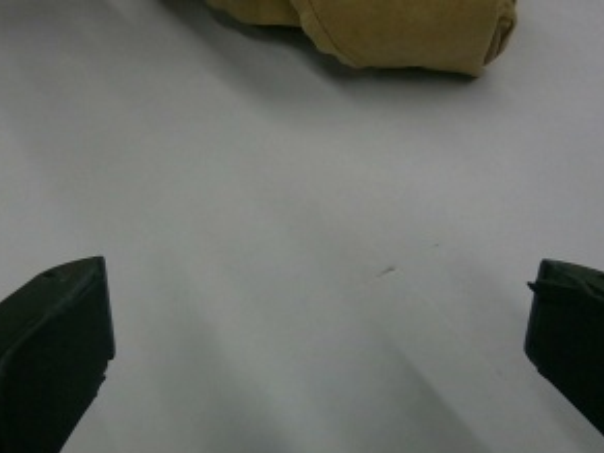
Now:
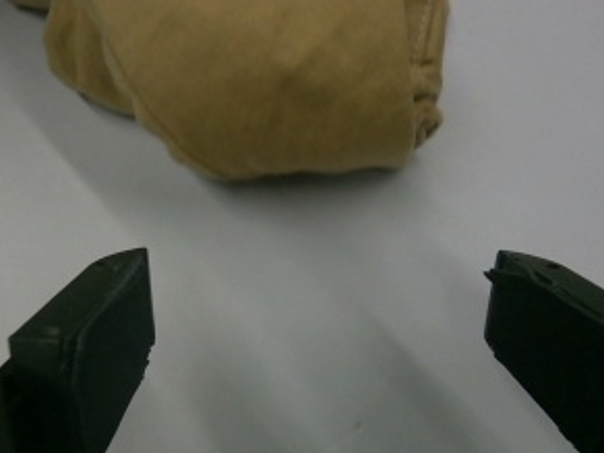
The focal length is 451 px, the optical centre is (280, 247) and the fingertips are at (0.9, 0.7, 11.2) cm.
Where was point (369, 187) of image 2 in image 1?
[446, 96]
